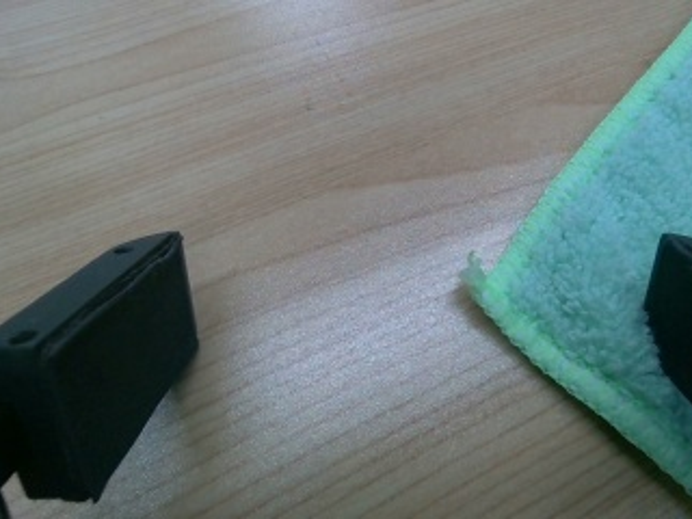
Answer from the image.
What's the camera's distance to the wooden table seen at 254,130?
about 11.9 centimeters
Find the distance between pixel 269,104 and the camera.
about 12.2 centimeters
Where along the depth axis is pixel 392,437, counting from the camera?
about 8.9 centimeters
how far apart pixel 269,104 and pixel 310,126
about 1.3 centimeters
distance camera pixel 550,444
about 8.7 centimeters
